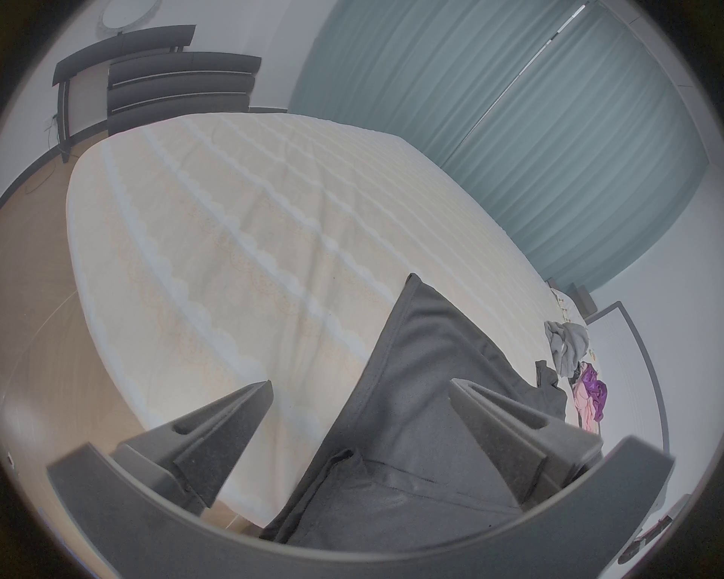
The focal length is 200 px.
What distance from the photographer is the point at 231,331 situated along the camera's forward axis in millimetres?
127

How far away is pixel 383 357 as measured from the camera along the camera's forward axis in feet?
0.575

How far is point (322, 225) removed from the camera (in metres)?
0.232

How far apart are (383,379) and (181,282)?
0.188 meters

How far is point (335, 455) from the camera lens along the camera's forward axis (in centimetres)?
11.0

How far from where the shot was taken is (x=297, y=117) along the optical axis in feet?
1.429

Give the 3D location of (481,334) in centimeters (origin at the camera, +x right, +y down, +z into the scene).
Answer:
(18.2, 6.7, 26.5)

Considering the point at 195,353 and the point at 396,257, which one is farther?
the point at 396,257

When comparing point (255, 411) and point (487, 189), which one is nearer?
point (255, 411)

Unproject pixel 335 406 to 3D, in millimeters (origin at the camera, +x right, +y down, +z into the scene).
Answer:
(-20, 90, 137)

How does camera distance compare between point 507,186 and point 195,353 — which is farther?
point 507,186

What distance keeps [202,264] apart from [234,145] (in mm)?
242

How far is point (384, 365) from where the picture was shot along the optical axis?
17.1 cm

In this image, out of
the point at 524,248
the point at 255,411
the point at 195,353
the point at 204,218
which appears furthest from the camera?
the point at 524,248

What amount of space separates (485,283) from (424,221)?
19.2 cm

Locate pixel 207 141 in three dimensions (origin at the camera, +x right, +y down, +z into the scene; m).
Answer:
(-0.242, -0.235, 0.211)

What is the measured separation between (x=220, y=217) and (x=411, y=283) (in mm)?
231

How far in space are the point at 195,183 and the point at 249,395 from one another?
9.55 inches

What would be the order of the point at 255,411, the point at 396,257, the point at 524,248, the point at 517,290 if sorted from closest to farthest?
the point at 255,411 → the point at 396,257 → the point at 517,290 → the point at 524,248

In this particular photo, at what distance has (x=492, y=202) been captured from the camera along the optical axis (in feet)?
4.033

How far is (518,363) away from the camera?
0.299m

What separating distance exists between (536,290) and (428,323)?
35.09 inches

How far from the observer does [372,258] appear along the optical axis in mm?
245
